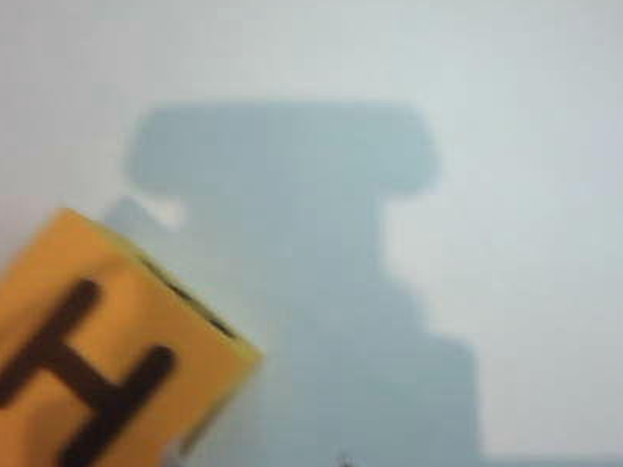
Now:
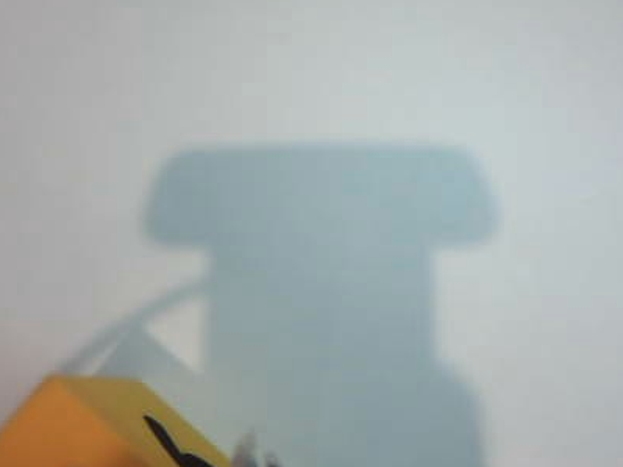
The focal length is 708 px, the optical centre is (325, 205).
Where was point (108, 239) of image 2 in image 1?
[101, 121]
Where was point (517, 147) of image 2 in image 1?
[455, 57]
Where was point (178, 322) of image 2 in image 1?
[162, 193]
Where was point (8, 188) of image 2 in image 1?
[12, 73]
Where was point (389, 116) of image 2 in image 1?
[348, 25]
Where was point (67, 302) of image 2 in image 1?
[65, 172]
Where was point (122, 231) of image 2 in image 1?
[113, 115]
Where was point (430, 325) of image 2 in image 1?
[374, 202]
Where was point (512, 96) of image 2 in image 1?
[454, 13]
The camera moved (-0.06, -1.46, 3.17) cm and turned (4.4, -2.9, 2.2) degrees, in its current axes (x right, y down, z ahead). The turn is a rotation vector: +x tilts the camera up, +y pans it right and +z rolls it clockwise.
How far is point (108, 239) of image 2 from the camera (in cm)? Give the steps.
Match in image 1: (101, 121)
Lens distortion: small
With the camera's turn undone = (101, 121) rotated by (-4.4, 2.9, -2.2) degrees = (139, 184)
Shift in y = 184 - 239 = -55 px
Pixels from centre = 184 - 205 = -21 px
Depth = (focal length × move down - pixels from centre × move ahead) / shift = (708 × (-1.46) - (-21) × 3.17) / (-55) = (-1033.68 - (-66.57)) / (-55) = -967.11 / (-55) = 17.6 cm
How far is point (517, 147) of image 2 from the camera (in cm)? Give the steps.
Match in image 1: (455, 57)
Lens distortion: small
With the camera's turn undone = (455, 57) rotated by (-4.4, 2.9, -2.2) degrees = (486, 106)
Shift in y = 106 - 147 = -41 px
Pixels from centre = 106 - 205 = -99 px
Depth = (focal length × move down - pixels from centre × move ahead) / shift = (708 × (-1.46) - (-99) × 3.17) / (-41) = (-1033.68 - (-313.83)) / (-41) = -719.85 / (-41) = 17.6 cm
